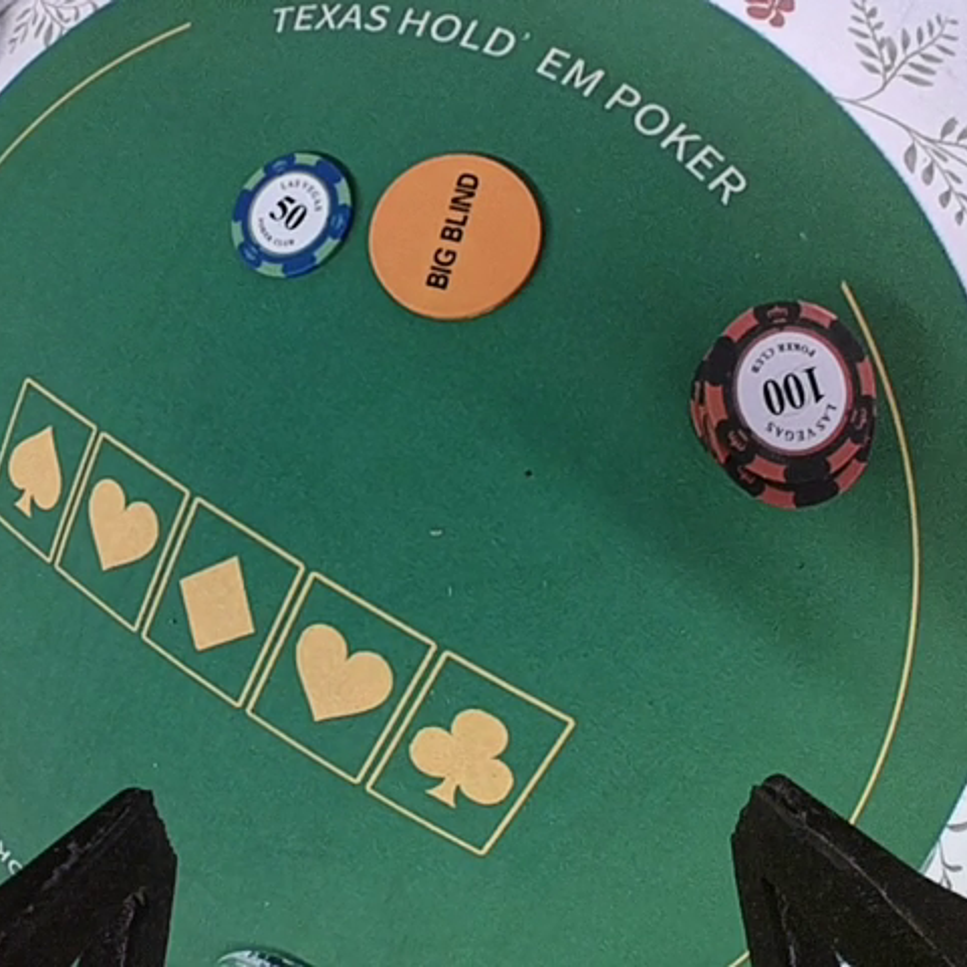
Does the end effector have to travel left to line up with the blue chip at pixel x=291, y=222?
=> yes
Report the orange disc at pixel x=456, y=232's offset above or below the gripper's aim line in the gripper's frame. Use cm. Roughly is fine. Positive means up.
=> 7
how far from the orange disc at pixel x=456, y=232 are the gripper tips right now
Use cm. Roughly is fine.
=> 15
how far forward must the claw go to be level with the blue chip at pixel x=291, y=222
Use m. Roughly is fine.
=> 0.15
